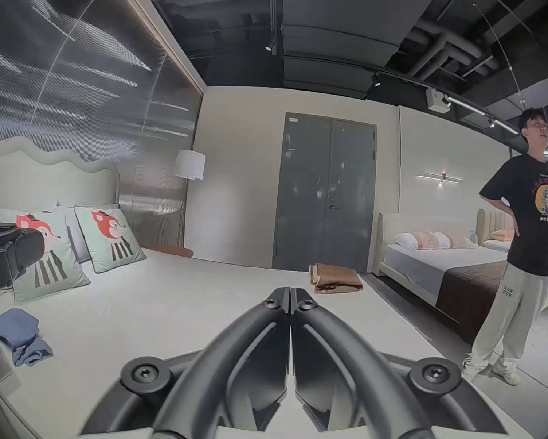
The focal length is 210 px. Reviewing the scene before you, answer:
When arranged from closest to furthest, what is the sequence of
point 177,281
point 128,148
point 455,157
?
point 177,281, point 128,148, point 455,157

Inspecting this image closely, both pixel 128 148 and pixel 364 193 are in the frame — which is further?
pixel 364 193

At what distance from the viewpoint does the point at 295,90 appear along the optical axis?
2796 mm

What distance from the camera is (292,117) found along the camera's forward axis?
2.843 m

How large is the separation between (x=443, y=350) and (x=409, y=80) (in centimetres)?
305.7

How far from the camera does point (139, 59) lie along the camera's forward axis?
132.0cm

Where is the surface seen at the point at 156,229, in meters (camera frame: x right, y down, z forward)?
(-1.418, 0.147, 2.265)

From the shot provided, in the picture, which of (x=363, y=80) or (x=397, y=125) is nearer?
(x=363, y=80)

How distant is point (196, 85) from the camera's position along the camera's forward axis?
2595mm

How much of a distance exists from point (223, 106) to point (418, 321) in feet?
12.187

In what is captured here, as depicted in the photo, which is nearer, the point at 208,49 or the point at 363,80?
the point at 363,80

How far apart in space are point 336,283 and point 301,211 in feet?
6.411

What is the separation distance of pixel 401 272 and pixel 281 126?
258.0cm

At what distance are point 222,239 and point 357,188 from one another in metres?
2.141

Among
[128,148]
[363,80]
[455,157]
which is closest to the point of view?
[128,148]

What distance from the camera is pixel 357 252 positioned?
2.951m

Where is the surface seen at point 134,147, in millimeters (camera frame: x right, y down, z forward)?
(-1394, -657, 1677)

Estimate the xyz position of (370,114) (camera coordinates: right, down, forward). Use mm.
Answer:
(1523, -1659, 2759)

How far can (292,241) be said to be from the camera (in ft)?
9.771

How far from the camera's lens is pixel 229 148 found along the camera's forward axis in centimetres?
291.7

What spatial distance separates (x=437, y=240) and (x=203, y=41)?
5.031 meters

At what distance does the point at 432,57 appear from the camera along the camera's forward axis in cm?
192.1

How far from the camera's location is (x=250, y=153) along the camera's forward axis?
9.534 feet
